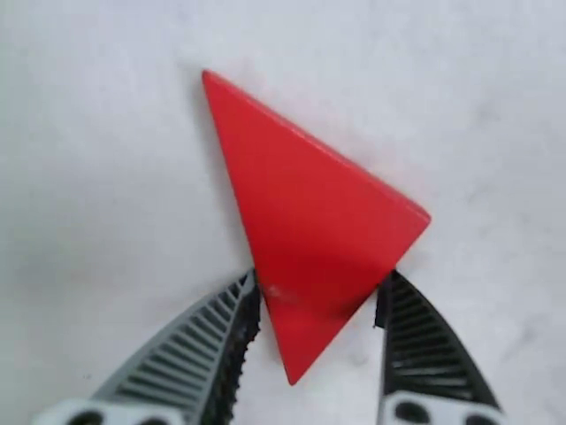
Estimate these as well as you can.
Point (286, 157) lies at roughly 109 mm from the camera.
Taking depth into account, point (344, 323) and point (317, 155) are 57 mm apart.
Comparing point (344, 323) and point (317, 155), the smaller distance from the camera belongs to point (317, 155).
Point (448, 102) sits 108 mm from the camera.
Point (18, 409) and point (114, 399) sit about 111 mm from each other.
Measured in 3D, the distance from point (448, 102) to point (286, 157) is 46 mm.
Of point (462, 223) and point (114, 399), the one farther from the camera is point (462, 223).
